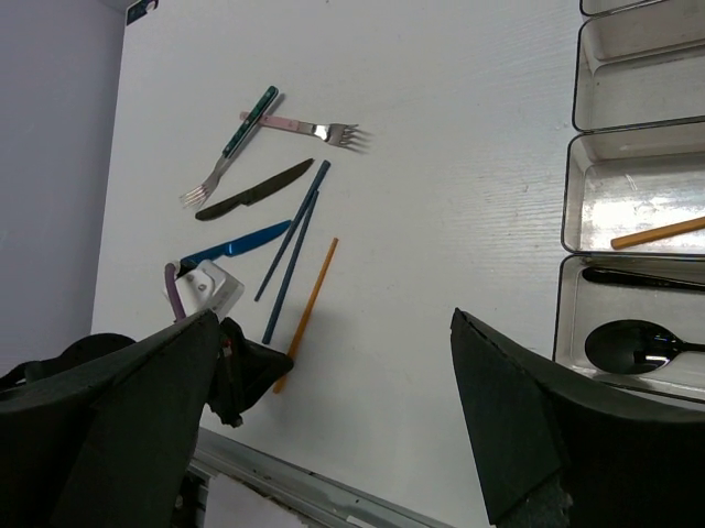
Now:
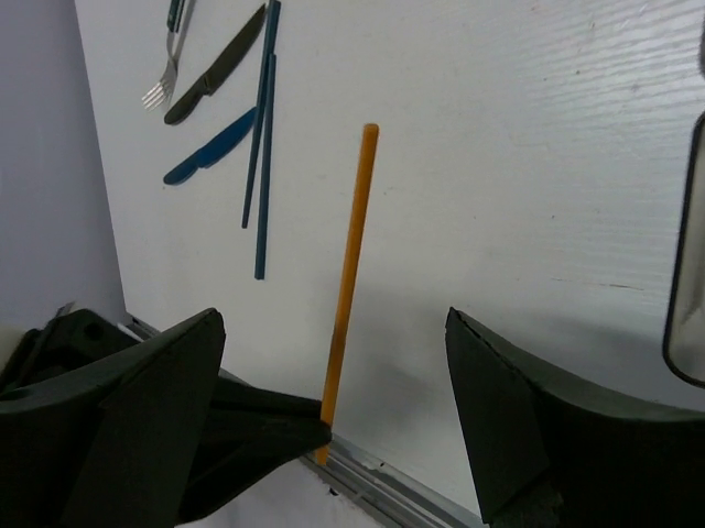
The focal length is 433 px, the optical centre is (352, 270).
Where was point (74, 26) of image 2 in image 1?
[108, 130]
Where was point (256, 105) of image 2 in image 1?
[292, 219]
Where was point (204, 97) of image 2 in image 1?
[241, 206]
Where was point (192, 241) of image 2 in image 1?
hidden
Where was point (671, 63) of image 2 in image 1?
[551, 237]
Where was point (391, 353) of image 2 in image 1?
[379, 401]
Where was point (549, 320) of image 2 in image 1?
hidden
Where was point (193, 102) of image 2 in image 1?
[230, 207]
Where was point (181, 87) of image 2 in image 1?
[220, 195]
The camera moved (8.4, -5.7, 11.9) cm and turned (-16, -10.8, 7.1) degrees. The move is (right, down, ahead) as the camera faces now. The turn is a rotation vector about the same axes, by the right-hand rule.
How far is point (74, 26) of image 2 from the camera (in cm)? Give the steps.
Same point in image 1: (108, 130)
Lens distortion: small
Corrected for the turn = (108, 130) rotated by (16, 10.8, -7.1) degrees = (161, 30)
Parallax in x = 161 - 74 = 87 px
Pixels from centre = 161 - 352 = -191 px
Depth = (focal length * move right - pixels from centre * move ahead) / parallax = (433 * 8.4 - (-191) * 11.9) / 87 = (3637.2 - (-2272.9)) / 87 = 5910.1 / 87 = 67.9 cm
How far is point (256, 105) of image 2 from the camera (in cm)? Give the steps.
Same point in image 1: (292, 219)
Lens distortion: small
Corrected for the turn = (292, 219) rotated by (16, 10.8, -7.1) degrees = (359, 93)
Parallax in x = 359 - 256 = 103 px
Pixels from centre = 359 - 352 = 7 px
Depth = (focal length * move right - pixels from centre * move ahead) / parallax = (433 * 8.4 - 7 * 11.9) / 103 = (3637.2 - 83.3) / 103 = 3553.9 / 103 = 34.5 cm
